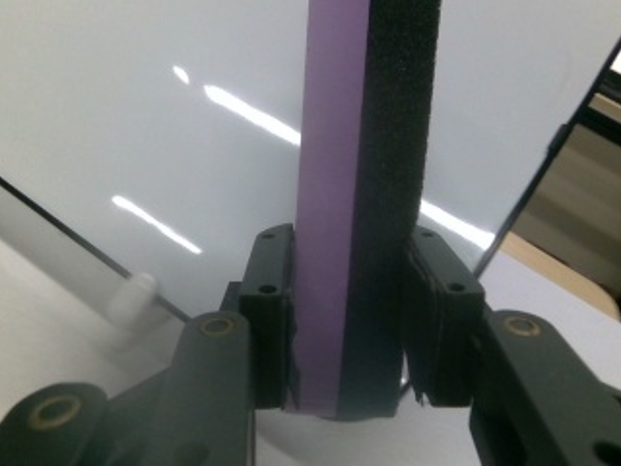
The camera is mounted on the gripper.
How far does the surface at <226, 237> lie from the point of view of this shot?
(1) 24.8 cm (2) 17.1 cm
(2) 17.1 cm
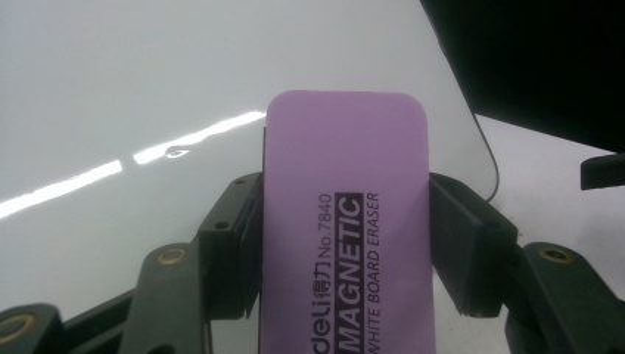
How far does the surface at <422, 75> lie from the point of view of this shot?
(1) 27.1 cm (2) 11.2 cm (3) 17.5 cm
(1) 27.1 cm
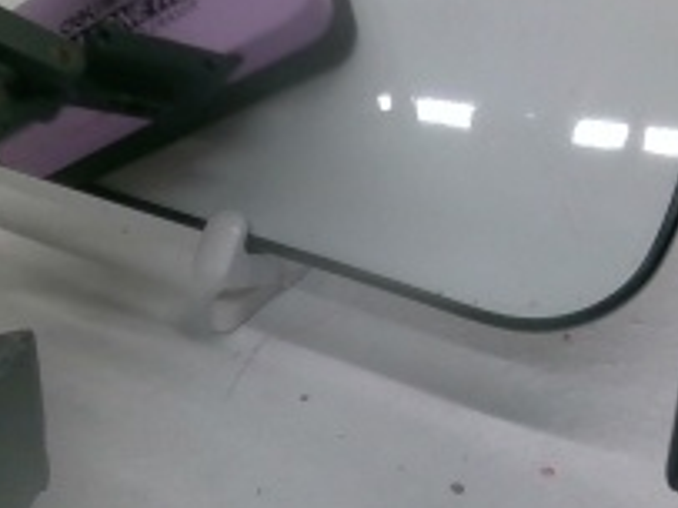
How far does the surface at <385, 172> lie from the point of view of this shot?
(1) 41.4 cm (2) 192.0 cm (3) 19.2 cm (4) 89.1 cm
(3) 19.2 cm
